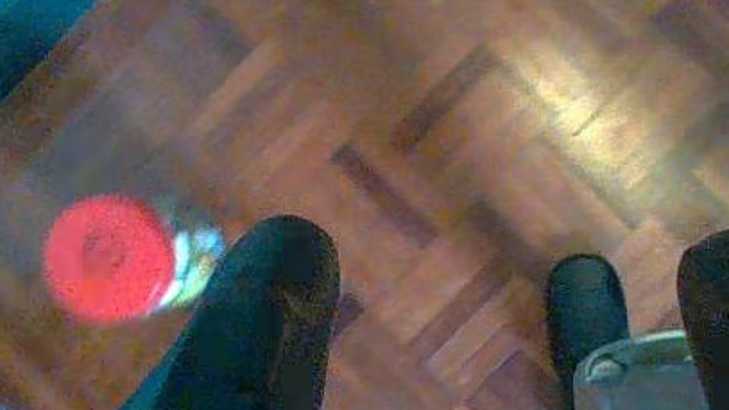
Query: Should a planner that only sees the right half of the picture be able to grasp the black shoe? Answer in JSON.
Result: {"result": "yes"}
Query: If the red cap at column 110, row 262 is handed over to where the black shoe sits, which way does it travel in the image, right or left? Answer in JSON.
Result: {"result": "right"}
Query: Suppose you trimmed away the left half of the picture. Would most of the red cap at column 110, row 262 remain? Answer in JSON.
Result: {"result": "no"}
